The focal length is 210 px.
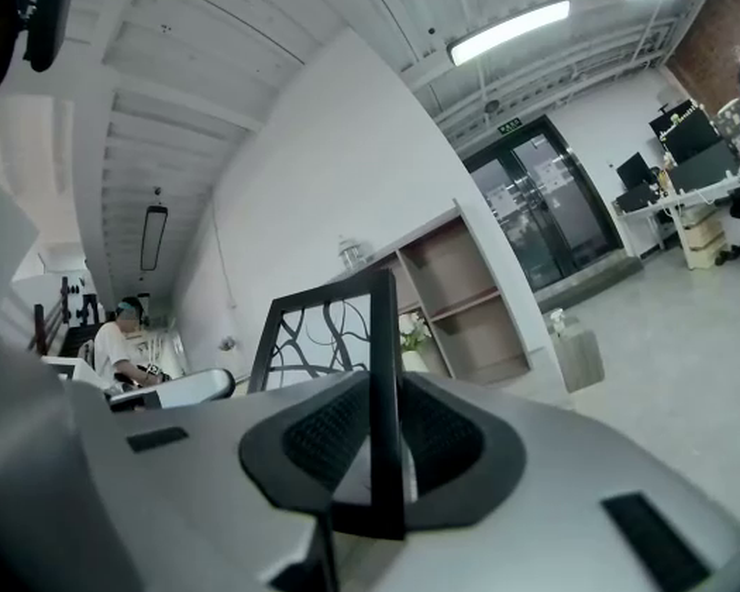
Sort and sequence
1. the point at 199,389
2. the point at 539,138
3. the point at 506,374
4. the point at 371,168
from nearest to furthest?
the point at 199,389 → the point at 506,374 → the point at 371,168 → the point at 539,138

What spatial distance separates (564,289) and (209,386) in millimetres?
3458

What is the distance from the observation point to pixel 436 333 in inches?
27.62

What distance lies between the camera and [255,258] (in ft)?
4.70

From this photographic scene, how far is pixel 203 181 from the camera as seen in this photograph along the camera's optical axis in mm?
1695

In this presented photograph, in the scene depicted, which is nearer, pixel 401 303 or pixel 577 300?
pixel 401 303

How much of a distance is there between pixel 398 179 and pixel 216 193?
202.4 cm

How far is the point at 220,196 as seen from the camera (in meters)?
1.71

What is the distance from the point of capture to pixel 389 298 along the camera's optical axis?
5.14 inches

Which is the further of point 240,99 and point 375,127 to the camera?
point 240,99

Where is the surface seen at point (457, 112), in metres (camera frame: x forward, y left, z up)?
(1.742, -0.961, 2.042)

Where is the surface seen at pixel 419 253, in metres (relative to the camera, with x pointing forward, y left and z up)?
(0.808, -0.194, 0.168)

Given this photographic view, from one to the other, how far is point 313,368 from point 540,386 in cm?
85.9

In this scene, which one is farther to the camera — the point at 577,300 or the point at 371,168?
the point at 577,300

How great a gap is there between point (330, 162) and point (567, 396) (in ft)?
4.84

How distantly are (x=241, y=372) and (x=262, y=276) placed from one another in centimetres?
109.7

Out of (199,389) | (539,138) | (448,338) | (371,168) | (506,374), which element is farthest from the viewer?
(539,138)

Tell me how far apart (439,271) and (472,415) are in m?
0.76

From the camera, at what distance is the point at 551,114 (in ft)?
5.82

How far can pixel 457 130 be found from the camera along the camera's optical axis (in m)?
2.20

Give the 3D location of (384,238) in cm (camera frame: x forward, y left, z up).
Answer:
(87.8, -5.9, 24.2)

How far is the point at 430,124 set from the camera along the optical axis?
0.68 m

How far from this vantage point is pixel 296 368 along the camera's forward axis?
0.14 m
